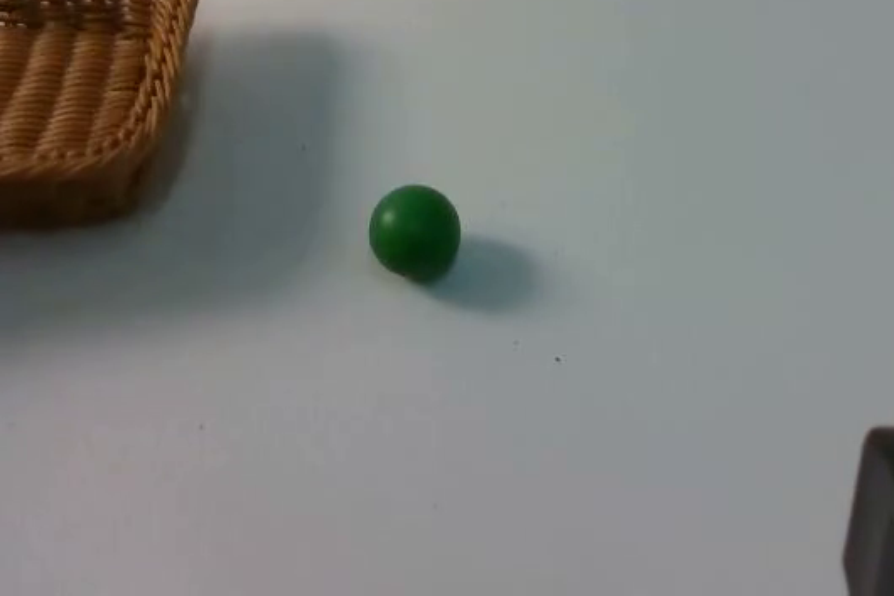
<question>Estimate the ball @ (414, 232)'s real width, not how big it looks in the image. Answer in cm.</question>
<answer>roughly 4.4cm</answer>
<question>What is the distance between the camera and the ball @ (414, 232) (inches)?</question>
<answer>roughly 18.5in</answer>
